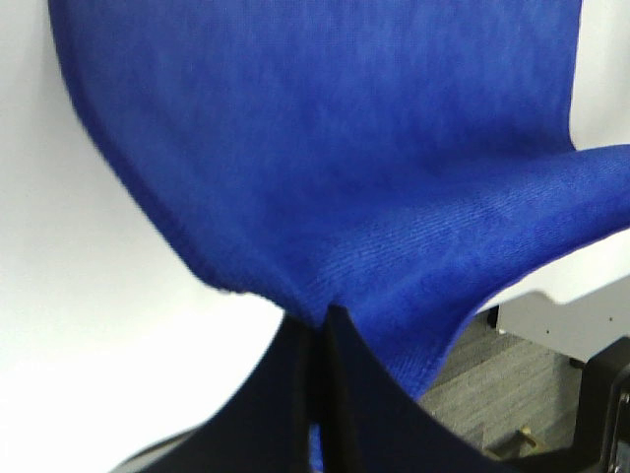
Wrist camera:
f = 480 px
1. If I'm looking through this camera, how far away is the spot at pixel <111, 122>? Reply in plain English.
The spot at pixel <111, 122> sits 0.177 metres from the camera.
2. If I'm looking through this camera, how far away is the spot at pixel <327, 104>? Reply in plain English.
The spot at pixel <327, 104> sits 0.234 metres from the camera.
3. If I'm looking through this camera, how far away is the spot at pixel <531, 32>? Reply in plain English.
The spot at pixel <531, 32> sits 0.313 metres from the camera.
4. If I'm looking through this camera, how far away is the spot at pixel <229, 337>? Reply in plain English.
The spot at pixel <229, 337> sits 0.229 metres from the camera.
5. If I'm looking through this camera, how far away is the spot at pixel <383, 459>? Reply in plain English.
The spot at pixel <383, 459> sits 0.061 metres from the camera.
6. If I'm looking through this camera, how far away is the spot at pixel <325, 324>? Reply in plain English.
The spot at pixel <325, 324> sits 0.105 metres from the camera.
